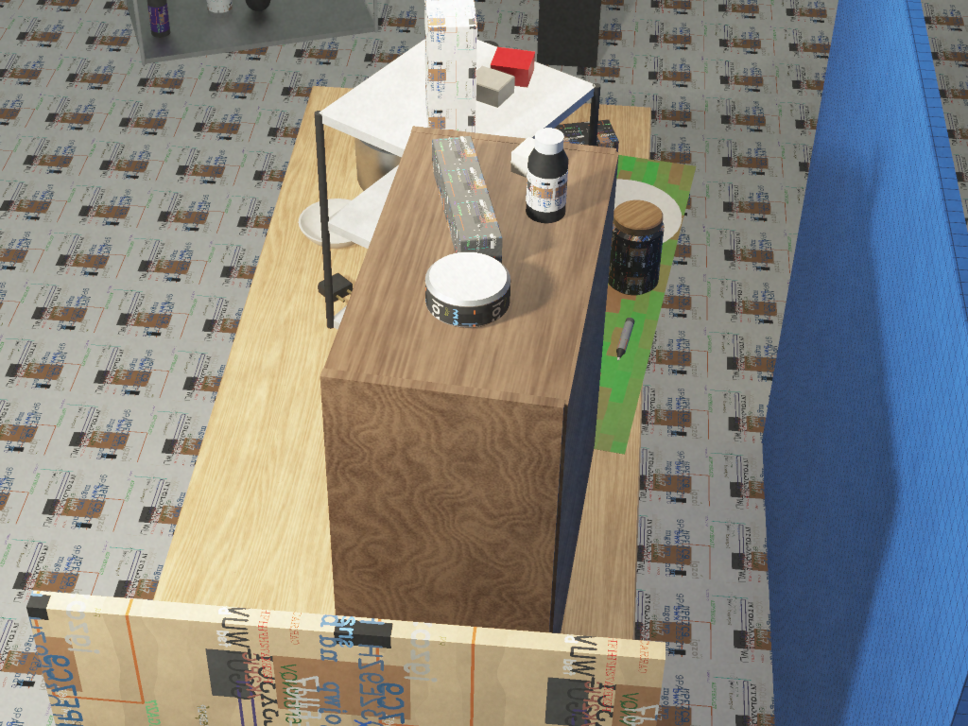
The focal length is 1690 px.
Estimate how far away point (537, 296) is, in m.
1.716
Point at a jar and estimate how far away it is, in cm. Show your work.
Location: (636, 248)
Edges: (633, 294), (640, 200)
Size in the image = √((640 − 633)² + (294 − 200)²) = 94 px
Physical size ≈ 13.4 cm
Depth = focal length × physical size / size in the image = 1690 × 13.4 / 94 = 240.9 cm
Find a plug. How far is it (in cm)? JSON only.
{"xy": [338, 287], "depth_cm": 241.8}
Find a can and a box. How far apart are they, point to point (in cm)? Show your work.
Can: pixel (467, 289), depth ≈ 166.6 cm
Box: pixel (465, 198), depth ≈ 177.2 cm
Difference in the image plane ≈ 10.0 cm
Depth difference = 177.2 − 166.6 = 10.6 cm
Straight-line distance = √(difference in the image plane² + depth difference²) = √(10.0² + 10.6²) = 14.6 cm
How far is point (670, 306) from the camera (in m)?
3.615
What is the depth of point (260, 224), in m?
3.809
